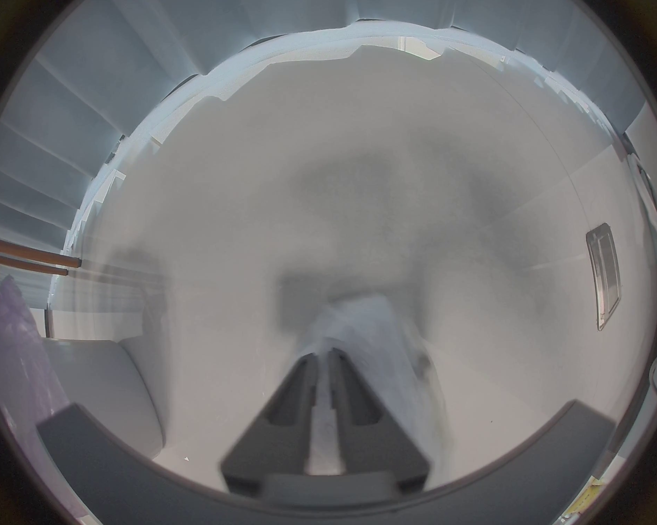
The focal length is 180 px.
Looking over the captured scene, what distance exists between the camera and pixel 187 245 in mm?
145

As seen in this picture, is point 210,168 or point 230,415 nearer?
point 230,415

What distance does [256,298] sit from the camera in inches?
4.95

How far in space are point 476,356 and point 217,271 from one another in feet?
0.680

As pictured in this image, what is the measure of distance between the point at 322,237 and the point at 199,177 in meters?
0.160

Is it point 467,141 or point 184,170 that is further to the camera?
point 184,170

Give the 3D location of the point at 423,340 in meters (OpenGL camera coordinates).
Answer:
(0.062, -0.051, -0.104)

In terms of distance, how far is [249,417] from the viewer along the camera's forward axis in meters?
0.110

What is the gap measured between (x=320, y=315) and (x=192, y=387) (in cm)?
14.5

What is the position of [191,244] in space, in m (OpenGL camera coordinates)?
(-0.128, 0.017, -0.144)

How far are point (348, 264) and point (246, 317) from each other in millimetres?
85

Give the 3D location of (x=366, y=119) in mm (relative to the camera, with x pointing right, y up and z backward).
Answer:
(36, 136, -142)

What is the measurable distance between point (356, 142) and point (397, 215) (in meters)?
0.076

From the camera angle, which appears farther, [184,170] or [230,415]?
[184,170]

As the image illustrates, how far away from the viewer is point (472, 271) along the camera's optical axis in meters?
0.106

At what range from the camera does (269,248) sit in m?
0.130

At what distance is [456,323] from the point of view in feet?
0.337

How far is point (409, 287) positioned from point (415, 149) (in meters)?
0.117

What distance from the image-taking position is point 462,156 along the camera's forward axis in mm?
123

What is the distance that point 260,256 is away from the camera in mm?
130

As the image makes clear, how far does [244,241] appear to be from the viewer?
13.5 centimetres
